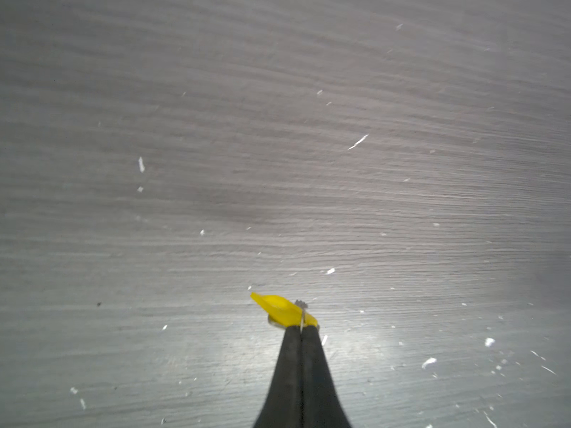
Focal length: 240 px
closest to cam between the spot at x=287, y=341 and the spot at x=405, y=251?
Options: the spot at x=405, y=251 | the spot at x=287, y=341
Answer: the spot at x=287, y=341
Checking: how far is the spot at x=352, y=367 from my camera right now?
Options: 34.7 centimeters | 22.1 centimeters | 85.1 centimeters | 54.3 centimeters
Answer: 22.1 centimeters
Can you tell if the spot at x=214, y=70 is closer to the camera than the spot at x=421, y=209?
Options: Yes | No
Answer: Yes
I want to know how far the spot at x=248, y=63 is from the camera.
Options: 20.7 centimeters | 11.8 centimeters
Answer: 20.7 centimeters
Depth of the spot at x=302, y=195 from the viewer?
Options: 32.5 centimeters | 21.5 centimeters
Answer: 21.5 centimeters
How far from the spot at x=421, y=209 is the spot at x=352, y=367?
Options: 24.4 centimeters | 15.7 centimeters
Answer: 15.7 centimeters
